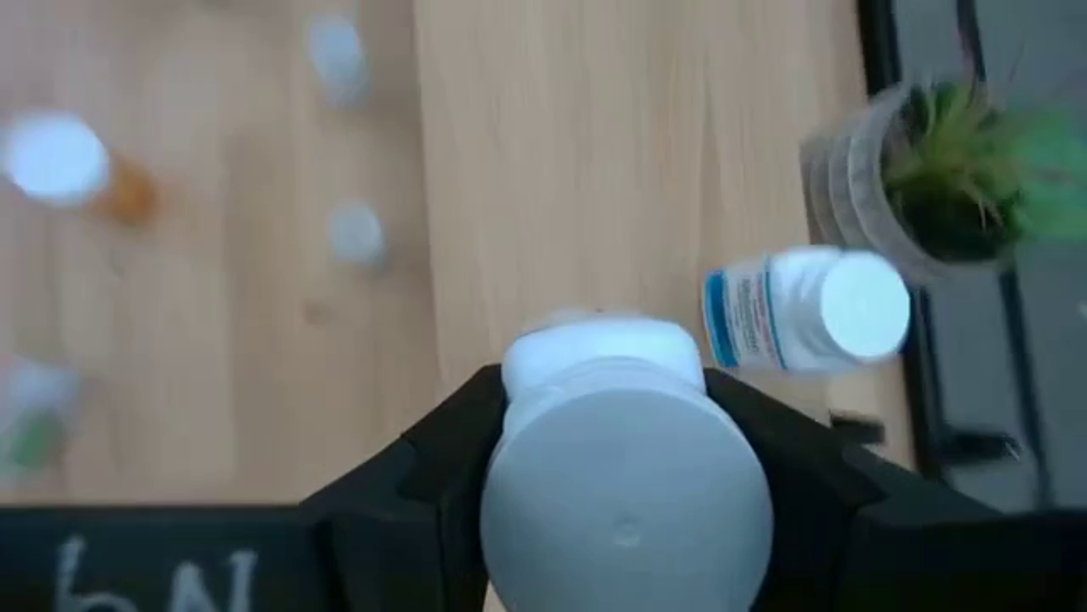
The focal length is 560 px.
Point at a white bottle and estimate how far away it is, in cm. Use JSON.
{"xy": [805, 308], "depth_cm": 19.6}
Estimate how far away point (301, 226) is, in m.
0.371
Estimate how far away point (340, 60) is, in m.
0.327
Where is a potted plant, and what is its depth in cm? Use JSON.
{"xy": [945, 179], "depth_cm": 31.3}
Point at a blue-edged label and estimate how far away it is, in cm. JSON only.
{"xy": [737, 296], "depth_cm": 22.2}
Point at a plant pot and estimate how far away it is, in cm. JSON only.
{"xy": [858, 223], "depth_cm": 34.5}
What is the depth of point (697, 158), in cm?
28.0
